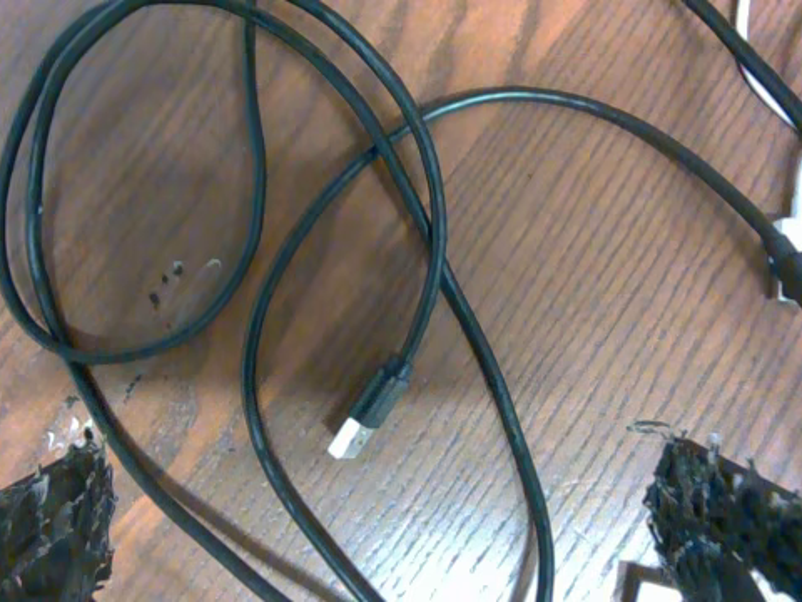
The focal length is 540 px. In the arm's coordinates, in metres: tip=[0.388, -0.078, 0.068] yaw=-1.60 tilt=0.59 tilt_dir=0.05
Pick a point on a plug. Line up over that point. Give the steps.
Plug: at (388, 383)
Spot straight below the gripper: (384, 449)
Gap right in the picture: about 0.001 m
Gap up in the picture: about 0.021 m
Picture right, in the arm's axes = (cos(yaw), sin(yaw)) = (cos(-1.60), sin(-1.60)) = (-0.029, -1.000)
Picture up, in the arm's axes = (-sin(yaw), cos(yaw)) = (1.000, -0.029)
Move = gap right * picture right + gap up * picture up = 0.001 * (-0.029, -1.000) + 0.021 * (1.000, -0.029) = (0.021, -0.002) m
Goal = tip + move = (0.388, -0.078) + (0.021, -0.002) = (0.409, -0.080) m
Length of the move = sqrt(0.021^2 + (-0.002)^2) = 0.021 m
Lined up before the move (within 0.02 m)? 0.021 >= 0.02, so no
